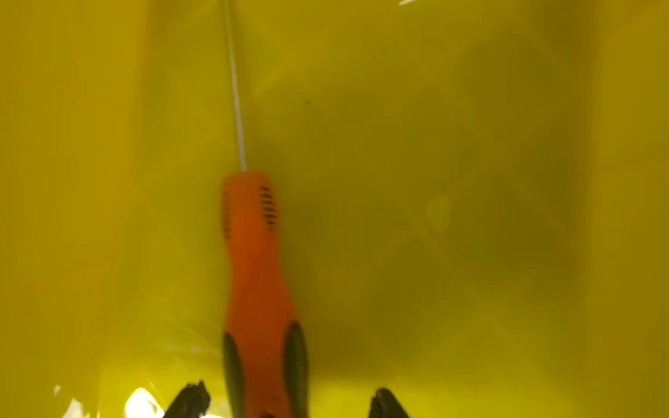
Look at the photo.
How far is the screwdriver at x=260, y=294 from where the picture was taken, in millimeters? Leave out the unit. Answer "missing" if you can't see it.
116

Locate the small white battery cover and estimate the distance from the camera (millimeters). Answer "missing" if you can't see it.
missing

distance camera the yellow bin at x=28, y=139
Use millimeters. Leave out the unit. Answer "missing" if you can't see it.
78

